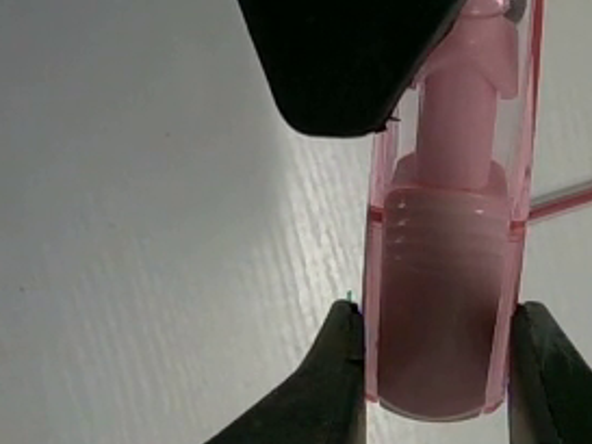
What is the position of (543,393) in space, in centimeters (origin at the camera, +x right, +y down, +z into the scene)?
(2.9, 2.0, 9.8)

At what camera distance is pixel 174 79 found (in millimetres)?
325

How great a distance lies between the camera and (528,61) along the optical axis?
0.119 meters

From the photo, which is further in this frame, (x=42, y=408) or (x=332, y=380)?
(x=42, y=408)

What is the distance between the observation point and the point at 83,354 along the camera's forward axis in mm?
336

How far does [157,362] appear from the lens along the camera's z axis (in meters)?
0.339

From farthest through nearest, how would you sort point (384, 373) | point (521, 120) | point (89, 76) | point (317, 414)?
1. point (89, 76)
2. point (384, 373)
3. point (521, 120)
4. point (317, 414)

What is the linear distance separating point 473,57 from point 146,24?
22.6 cm

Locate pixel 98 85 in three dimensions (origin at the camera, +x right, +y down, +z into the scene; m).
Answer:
(-0.069, -0.049, 0.322)

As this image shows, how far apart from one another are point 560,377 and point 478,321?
0.031m

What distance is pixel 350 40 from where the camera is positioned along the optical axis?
3.81 inches

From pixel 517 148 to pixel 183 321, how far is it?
232 millimetres

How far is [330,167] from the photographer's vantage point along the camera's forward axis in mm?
335

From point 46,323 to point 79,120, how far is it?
7.5 cm

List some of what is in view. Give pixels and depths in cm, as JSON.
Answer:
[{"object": "pink marker", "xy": [449, 219], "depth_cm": 12.5}]

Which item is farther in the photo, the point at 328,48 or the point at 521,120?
the point at 521,120

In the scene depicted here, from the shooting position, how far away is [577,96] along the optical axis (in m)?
0.342

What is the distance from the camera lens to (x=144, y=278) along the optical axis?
1.096 feet
